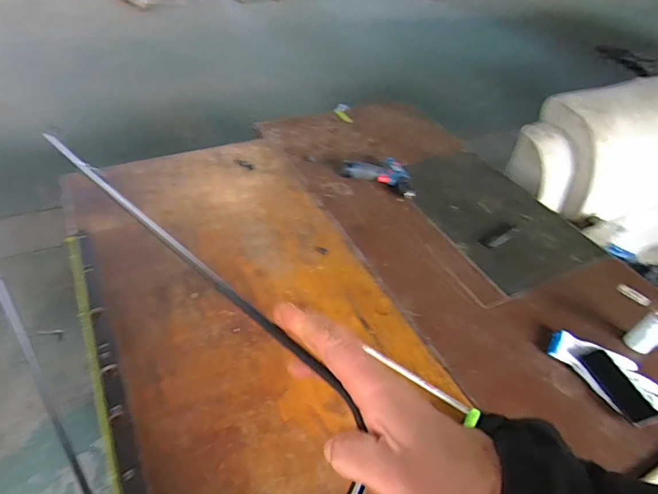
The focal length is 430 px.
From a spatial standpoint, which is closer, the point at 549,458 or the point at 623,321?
the point at 549,458

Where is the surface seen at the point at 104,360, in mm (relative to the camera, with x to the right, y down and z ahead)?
(-447, 225, 822)

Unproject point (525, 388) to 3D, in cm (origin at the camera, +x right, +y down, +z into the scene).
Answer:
(40.0, 28.9, 91.1)

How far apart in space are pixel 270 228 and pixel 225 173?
270mm

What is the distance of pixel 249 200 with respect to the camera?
47.51 inches

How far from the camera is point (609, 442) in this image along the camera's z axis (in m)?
0.86

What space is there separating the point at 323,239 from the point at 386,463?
88.5 cm

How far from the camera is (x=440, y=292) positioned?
106.3 cm

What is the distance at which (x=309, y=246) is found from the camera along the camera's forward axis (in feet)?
3.68

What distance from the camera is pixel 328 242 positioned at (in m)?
1.14

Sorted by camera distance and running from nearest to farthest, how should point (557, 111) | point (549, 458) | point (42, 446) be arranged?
point (549, 458)
point (42, 446)
point (557, 111)

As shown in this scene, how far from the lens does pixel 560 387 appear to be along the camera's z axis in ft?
2.98

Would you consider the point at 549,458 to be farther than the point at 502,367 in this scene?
No

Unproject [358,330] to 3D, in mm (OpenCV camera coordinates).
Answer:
(63, 183, 950)

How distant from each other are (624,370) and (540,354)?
0.553 ft

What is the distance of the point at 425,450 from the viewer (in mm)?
282

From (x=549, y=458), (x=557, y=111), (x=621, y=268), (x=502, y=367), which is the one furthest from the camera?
(x=557, y=111)

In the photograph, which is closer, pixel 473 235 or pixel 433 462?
pixel 433 462

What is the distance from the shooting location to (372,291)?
1.05m

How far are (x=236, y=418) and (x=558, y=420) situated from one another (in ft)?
2.08

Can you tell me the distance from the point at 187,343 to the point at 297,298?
0.874ft

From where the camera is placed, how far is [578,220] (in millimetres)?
1602

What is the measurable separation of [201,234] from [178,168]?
0.28m
